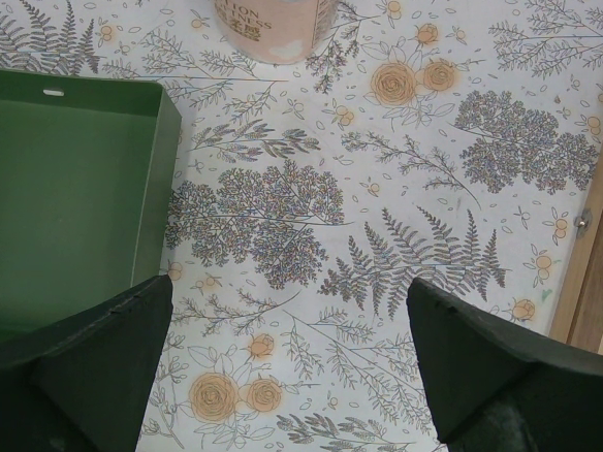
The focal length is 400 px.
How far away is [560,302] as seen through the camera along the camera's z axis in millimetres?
334

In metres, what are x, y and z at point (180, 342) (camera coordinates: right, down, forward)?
(-0.098, 0.094, 0.322)

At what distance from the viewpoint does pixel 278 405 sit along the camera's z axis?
12.62 inches

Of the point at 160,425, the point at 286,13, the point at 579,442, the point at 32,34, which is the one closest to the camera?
the point at 579,442

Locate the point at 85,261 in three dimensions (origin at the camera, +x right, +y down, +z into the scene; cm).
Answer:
(-17.7, 2.9, 32.3)

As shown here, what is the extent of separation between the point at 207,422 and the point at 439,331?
0.869ft

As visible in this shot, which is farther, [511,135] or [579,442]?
[511,135]

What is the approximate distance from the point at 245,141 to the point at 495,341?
287mm

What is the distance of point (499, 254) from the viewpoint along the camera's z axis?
1.116ft

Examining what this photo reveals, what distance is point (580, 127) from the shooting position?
0.35 meters

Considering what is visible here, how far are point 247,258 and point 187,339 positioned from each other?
0.08m

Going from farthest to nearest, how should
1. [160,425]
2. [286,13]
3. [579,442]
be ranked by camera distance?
[160,425]
[286,13]
[579,442]

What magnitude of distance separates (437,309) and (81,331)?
0.306 feet

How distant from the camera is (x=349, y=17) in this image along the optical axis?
0.36m

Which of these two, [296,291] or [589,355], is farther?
[296,291]

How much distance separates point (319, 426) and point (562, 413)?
0.29m

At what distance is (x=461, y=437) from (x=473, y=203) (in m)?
0.28

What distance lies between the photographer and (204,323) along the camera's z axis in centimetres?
32.5

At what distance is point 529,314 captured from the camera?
1.104ft

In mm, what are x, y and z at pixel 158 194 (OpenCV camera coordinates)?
(-108, -24, 301)

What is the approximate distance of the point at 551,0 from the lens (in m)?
0.36

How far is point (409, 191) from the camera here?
0.34m
